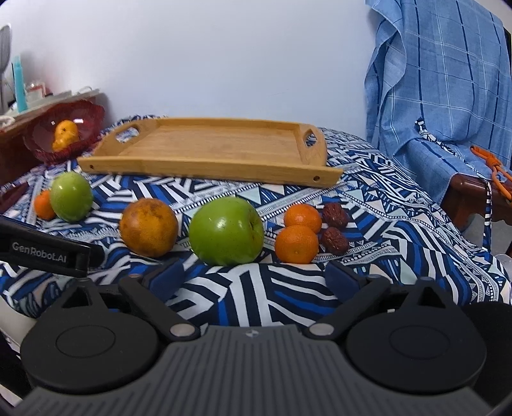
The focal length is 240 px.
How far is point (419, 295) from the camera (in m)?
0.065
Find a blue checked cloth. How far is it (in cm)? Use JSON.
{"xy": [427, 68], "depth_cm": 49.7}
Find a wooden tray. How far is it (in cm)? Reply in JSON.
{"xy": [253, 150], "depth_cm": 37.2}
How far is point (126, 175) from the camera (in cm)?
30.1
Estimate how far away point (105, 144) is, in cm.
33.5
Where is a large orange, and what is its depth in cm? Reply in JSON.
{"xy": [296, 242], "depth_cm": 18.1}
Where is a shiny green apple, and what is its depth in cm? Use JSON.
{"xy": [226, 227], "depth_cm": 16.2}
